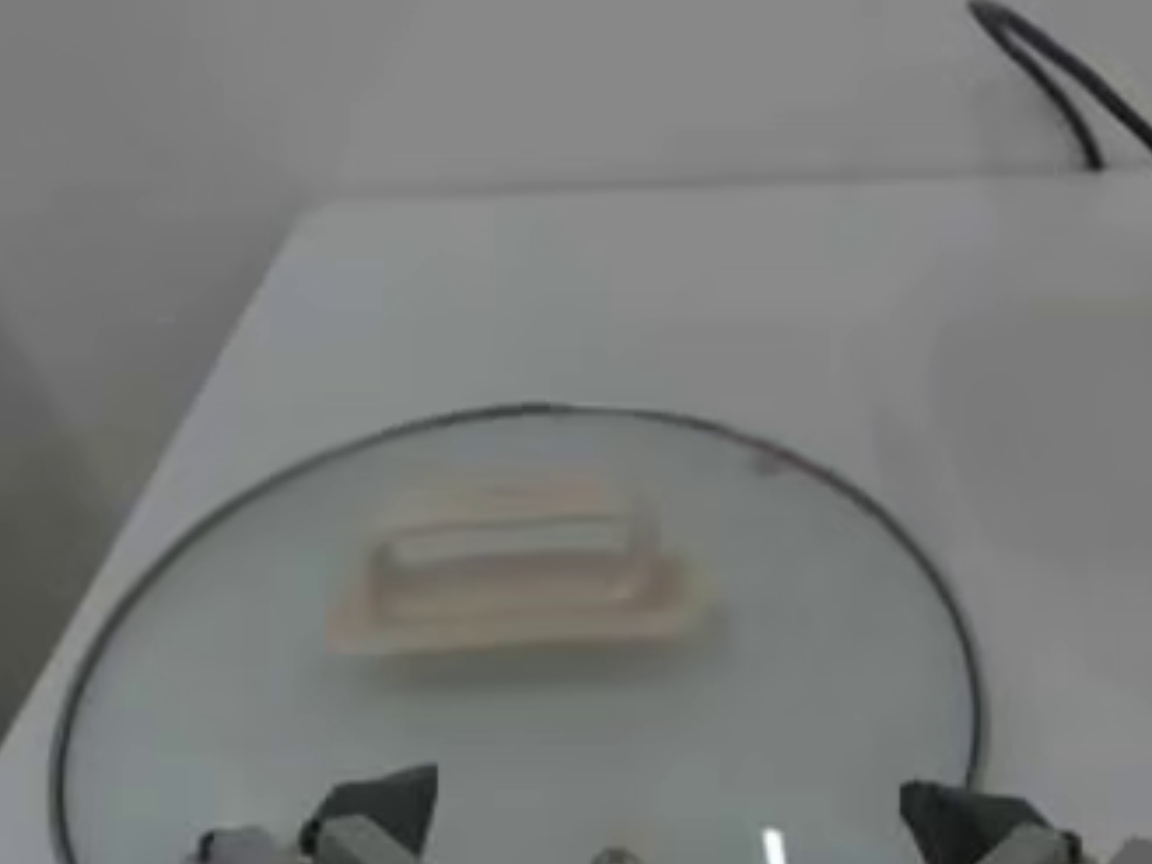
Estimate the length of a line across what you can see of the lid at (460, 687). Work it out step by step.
True size ~ 28.5 cm
Edges: (56, 748), (956, 613)
Size in the image = sqrt((956 - 56)**2 + (748 - 613)**2) = 910 px
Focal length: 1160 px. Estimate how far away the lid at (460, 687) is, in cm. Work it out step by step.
Depth = focal length * true size / size in the image = 1160 * 28.5 / 910 = 36.3 cm
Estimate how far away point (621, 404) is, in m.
0.489
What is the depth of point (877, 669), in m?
0.358
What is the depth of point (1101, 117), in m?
0.637
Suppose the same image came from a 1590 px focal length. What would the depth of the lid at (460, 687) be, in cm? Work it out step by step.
Depth = focal length * true size / size in the image = 1590 * 28.5 / 910 = 49.8 cm
